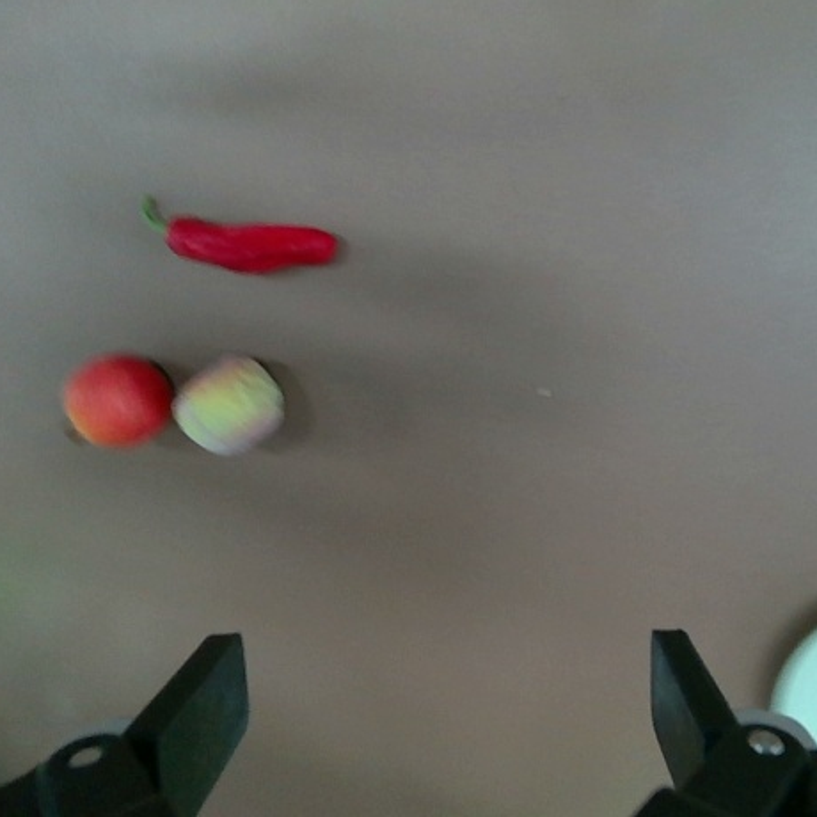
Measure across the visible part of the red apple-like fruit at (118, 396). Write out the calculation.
True span ≈ 7.7 cm
Endpoints: (118, 354), (118, 446)
Span in the image = 446 − 354 = 92 px
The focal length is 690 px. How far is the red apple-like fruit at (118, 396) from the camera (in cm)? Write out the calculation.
Depth = focal length × true span / span in the image = 690 × 7.7 / 92 = 57.8 cm
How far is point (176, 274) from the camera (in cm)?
58.5
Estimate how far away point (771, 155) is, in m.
0.466
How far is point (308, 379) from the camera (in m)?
0.582
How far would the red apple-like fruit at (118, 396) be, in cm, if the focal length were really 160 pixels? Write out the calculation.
Depth = focal length × true span / span in the image = 160 × 7.7 / 92 = 13.4 cm
